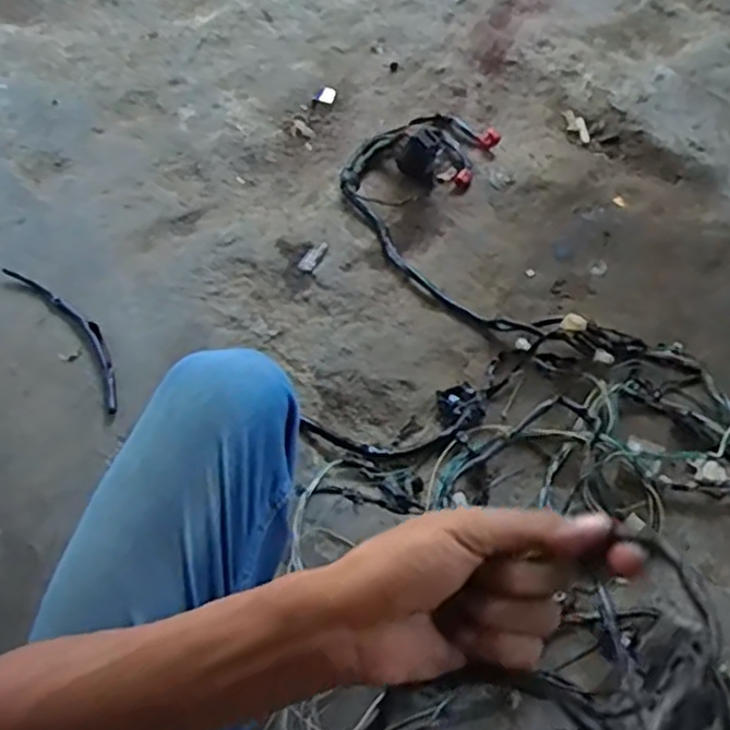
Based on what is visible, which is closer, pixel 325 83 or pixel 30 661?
pixel 30 661

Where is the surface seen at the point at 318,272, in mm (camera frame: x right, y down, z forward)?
(-66, -130, 1059)

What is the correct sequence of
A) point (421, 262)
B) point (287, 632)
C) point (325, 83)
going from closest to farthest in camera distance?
point (287, 632) < point (421, 262) < point (325, 83)

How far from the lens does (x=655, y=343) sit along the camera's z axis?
3.350ft

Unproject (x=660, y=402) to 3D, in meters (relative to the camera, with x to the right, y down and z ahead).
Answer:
(0.376, 0.047, 0.952)

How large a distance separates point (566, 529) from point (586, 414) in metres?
0.599

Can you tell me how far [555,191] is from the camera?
3.662ft

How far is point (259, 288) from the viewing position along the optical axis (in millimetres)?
1035

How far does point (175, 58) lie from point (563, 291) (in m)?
0.746

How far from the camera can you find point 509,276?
1047 millimetres

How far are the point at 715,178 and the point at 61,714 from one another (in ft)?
3.627

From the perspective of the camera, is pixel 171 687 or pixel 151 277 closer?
pixel 171 687

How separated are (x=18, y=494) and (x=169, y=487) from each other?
17.63 inches

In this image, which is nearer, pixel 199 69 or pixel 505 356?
pixel 505 356

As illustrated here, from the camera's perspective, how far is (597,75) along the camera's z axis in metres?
1.230

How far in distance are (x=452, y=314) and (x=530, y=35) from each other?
1.896 feet

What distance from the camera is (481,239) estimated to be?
1091mm

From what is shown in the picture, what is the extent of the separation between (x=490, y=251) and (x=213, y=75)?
0.556m

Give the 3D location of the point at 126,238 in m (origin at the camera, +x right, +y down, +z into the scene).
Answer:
(-0.332, -0.176, 1.052)

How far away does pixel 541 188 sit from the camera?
1.123m

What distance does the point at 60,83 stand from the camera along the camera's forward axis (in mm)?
1203

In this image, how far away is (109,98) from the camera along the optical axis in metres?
1.194

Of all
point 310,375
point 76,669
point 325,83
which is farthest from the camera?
point 325,83
